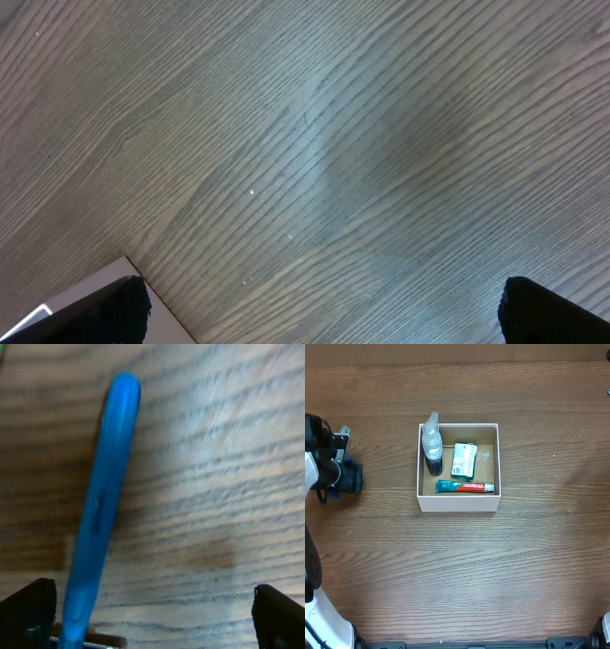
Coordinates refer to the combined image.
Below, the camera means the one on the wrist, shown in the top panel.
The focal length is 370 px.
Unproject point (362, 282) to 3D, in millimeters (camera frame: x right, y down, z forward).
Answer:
(57, 109, 365)

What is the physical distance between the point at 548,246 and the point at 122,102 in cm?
43.3

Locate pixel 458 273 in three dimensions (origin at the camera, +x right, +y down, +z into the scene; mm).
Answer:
(146, 96, 348)

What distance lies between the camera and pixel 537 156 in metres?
0.320

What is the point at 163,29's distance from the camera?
358 millimetres

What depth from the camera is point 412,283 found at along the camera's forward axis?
35.7cm

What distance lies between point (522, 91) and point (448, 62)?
6.9 cm

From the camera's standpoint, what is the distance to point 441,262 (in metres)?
0.349

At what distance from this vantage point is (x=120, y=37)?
0.366m

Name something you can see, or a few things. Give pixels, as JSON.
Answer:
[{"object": "container", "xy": [33, 317]}]

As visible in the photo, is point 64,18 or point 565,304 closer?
point 565,304

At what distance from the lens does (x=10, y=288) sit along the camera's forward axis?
1.423 ft

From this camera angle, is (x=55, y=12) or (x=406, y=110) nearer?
(x=406, y=110)

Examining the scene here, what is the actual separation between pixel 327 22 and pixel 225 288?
11.10 inches

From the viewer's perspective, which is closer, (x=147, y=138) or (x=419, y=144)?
(x=419, y=144)

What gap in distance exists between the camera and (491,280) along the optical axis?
1.127 ft

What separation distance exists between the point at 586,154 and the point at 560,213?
58 mm

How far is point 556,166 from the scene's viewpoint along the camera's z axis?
31.9 cm
